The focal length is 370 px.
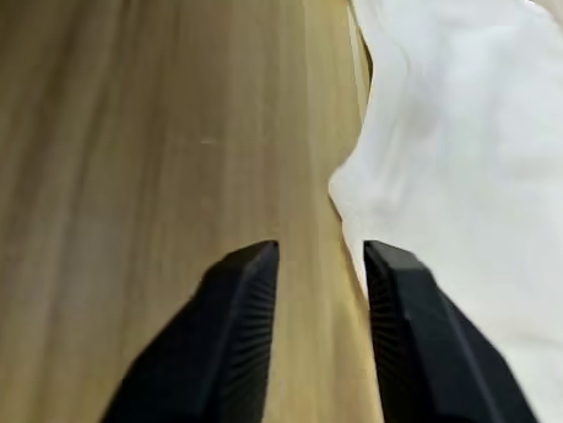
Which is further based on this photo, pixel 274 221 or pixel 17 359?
pixel 274 221

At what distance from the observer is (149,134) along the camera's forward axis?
155 mm

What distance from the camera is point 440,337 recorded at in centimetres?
6.0

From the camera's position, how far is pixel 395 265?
0.248ft

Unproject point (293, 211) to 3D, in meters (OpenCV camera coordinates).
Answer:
(0.005, 0.000, 0.164)

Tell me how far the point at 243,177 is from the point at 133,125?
4.9cm

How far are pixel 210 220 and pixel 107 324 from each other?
0.170ft

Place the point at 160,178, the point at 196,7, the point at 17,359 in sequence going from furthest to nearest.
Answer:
the point at 196,7
the point at 160,178
the point at 17,359

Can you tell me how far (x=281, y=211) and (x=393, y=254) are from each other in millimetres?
83

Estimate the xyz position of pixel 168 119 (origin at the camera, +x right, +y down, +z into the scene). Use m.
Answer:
(-0.048, -0.039, 0.161)

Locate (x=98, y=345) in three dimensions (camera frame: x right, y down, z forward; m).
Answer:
(-0.058, 0.043, 0.119)

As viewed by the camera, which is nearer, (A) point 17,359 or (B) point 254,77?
(A) point 17,359

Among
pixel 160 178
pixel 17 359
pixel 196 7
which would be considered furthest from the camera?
pixel 196 7

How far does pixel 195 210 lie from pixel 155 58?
76mm

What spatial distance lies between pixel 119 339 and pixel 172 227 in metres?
0.043

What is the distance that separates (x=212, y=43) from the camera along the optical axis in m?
0.188

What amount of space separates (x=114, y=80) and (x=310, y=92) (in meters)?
0.094

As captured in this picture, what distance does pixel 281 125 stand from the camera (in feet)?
0.596

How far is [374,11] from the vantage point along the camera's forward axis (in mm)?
239

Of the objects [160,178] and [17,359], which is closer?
[17,359]

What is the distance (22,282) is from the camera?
118 millimetres

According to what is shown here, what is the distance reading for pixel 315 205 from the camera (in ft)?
0.553

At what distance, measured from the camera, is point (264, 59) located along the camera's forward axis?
196 mm
